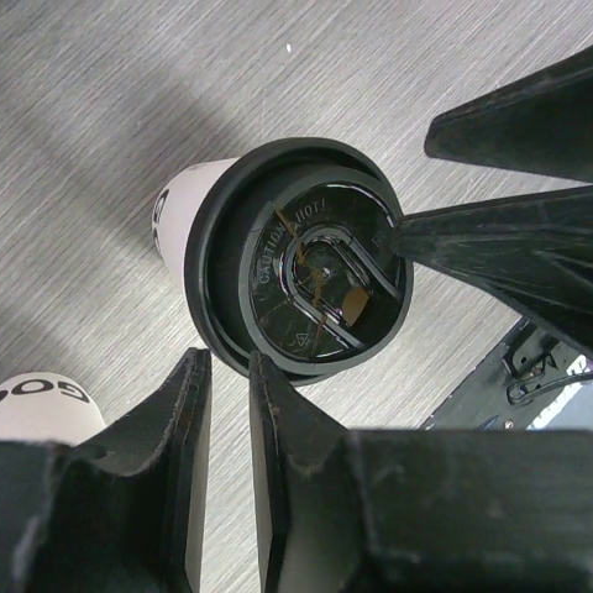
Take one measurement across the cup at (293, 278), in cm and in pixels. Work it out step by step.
Real size ≈ 7.9 cm
Edges: (255, 149), (322, 377)
Size in the image = √((322 − 255)² + (377 − 149)²) = 238 px
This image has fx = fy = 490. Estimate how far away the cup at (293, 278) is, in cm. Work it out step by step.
Distance = focal length × real size / size in the image = 490 × 7.9 / 238 = 16.3 cm
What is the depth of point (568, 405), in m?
0.467
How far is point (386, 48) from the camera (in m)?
0.286
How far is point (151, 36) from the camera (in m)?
0.235
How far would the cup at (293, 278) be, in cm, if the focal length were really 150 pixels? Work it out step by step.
Distance = focal length × real size / size in the image = 150 × 7.9 / 238 = 5.0 cm
